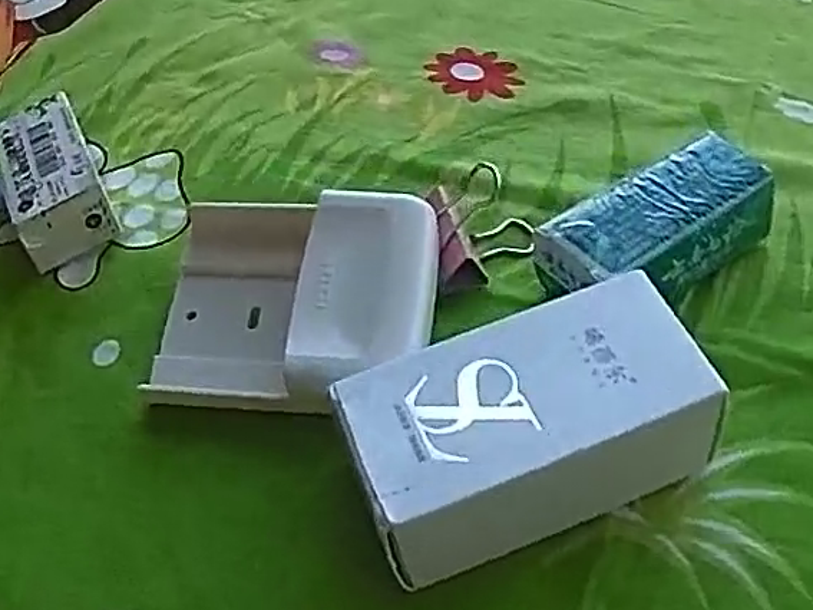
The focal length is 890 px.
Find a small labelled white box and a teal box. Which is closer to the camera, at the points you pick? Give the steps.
Small labelled white box: at (532, 425), depth ≈ 19.3 cm
Teal box: at (700, 204), depth ≈ 24.5 cm
Comparison: 19.3 < 24.5
Answer: small labelled white box
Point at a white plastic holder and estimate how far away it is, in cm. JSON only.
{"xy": [245, 353], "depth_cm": 24.7}
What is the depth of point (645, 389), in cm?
19.8
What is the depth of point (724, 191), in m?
0.25
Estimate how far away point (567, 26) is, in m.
0.35
